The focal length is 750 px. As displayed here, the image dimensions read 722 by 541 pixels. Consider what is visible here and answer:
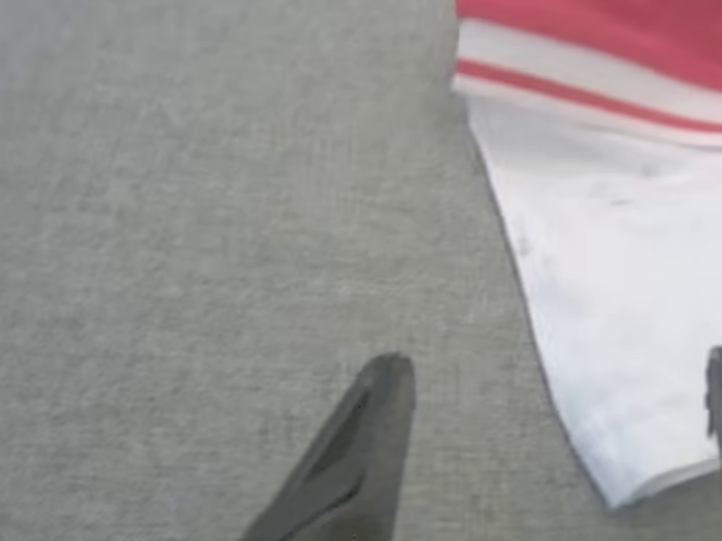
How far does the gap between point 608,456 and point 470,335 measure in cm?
3.9

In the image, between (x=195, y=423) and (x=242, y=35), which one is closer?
(x=195, y=423)

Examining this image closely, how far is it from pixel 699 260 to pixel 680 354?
26 mm

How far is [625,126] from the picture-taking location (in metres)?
0.183

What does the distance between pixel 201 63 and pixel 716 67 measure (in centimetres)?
13.1

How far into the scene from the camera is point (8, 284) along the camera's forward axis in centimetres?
15.7

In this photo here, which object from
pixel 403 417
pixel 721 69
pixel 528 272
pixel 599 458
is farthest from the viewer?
pixel 721 69

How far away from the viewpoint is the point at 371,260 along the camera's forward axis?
0.545 ft

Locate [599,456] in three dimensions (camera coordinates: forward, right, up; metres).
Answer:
(0.139, 0.046, -0.037)

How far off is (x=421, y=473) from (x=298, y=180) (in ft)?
0.240

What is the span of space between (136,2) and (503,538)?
0.524 feet

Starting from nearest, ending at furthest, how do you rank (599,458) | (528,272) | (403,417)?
(403,417) < (599,458) < (528,272)

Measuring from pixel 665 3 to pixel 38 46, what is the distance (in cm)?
14.9

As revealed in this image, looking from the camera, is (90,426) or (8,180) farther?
(8,180)

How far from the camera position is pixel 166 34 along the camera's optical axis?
0.660ft

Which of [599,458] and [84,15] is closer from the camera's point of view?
[599,458]

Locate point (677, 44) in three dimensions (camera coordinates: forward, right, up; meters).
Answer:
(0.182, 0.081, 0.059)

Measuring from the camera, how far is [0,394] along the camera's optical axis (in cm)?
14.5

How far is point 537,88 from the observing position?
0.176m

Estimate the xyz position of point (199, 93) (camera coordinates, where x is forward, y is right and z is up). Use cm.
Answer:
(19.0, -3.6, 4.1)

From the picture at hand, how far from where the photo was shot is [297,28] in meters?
0.209

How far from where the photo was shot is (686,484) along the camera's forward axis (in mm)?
142

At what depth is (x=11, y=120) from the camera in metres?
0.180
